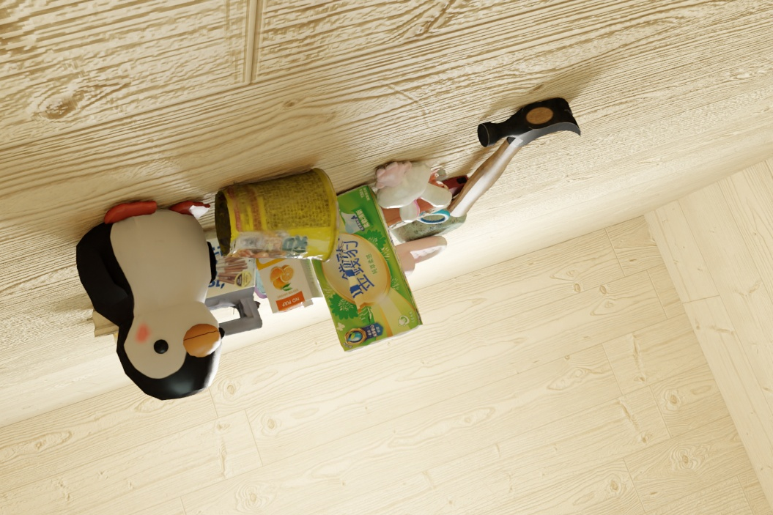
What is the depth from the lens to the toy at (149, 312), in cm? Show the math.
Opposite edges: (151, 201), (151, 396)
True size across the line of sight ≈ 19.5 cm
Size in the image = 396 - 201 = 195 px
Focal length ≈ 670 px
Depth = focal length × true size / size in the image = 670 × 19.5 / 195 = 67.0 cm
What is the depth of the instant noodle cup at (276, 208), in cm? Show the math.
Opposite edges: (214, 214), (338, 214)
True size across the line of sight ≈ 12.6 cm
Size in the image = 338 - 214 = 124 px
Depth = focal length × true size / size in the image = 670 × 12.6 / 124 = 68.1 cm
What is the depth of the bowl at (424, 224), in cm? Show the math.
Opposite edges: (392, 235), (465, 215)
True size across the line of sight ≈ 13.4 cm
Size in the image = √((465 - 392)² + (235 - 215)²) = 76 px
Depth = focal length × true size / size in the image = 670 × 13.4 / 76 = 118.1 cm
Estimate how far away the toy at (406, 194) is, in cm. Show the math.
Opposite edges: (374, 191), (450, 191)
True size across the line of sight ≈ 9.4 cm
Size in the image = 450 - 374 = 76 px
Depth = focal length × true size / size in the image = 670 × 9.4 / 76 = 82.9 cm
